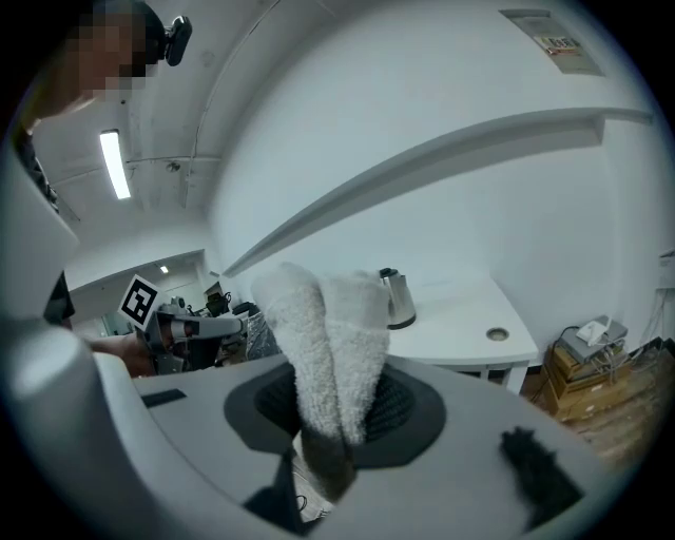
Where in the image do you see a kettle, and how far from the camera (in centimetres)?
column 396, row 299, 54.6 centimetres
